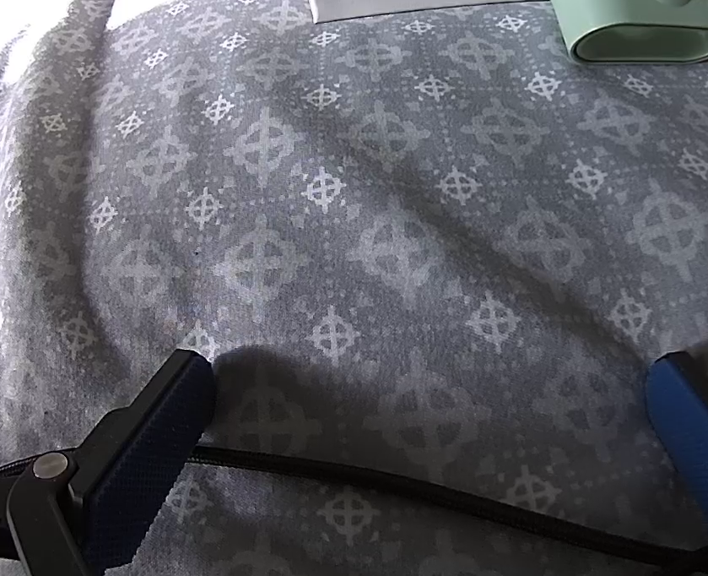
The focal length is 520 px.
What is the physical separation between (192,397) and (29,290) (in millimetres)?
78

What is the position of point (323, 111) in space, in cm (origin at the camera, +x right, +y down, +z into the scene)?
(-1.1, -5.7, 16.5)

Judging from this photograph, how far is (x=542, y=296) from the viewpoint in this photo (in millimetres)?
125

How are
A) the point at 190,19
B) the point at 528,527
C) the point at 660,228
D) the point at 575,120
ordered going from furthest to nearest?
the point at 190,19 > the point at 575,120 > the point at 660,228 > the point at 528,527

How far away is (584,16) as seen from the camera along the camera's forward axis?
148 millimetres

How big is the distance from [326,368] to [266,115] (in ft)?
0.30

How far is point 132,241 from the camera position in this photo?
0.15 meters

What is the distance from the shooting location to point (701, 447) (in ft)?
0.26

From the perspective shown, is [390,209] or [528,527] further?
[390,209]

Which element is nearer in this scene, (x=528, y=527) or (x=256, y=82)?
(x=528, y=527)

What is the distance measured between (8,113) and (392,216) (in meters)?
0.18

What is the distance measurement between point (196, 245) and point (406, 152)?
6.9cm

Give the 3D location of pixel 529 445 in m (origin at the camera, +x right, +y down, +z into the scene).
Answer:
(0.037, 0.036, 0.108)

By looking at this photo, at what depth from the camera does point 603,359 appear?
114mm

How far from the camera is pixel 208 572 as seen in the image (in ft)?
0.34

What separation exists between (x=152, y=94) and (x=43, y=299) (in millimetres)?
91

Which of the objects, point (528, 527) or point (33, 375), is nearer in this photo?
point (528, 527)

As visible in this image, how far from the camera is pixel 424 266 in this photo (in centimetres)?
13.3

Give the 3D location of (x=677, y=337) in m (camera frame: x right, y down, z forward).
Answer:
(0.080, 0.015, 0.113)

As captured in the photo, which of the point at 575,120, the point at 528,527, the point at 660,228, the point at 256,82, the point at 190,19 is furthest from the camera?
the point at 190,19

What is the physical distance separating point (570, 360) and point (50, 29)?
0.887ft

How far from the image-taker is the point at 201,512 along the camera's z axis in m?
0.11

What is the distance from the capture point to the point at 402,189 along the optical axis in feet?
0.48
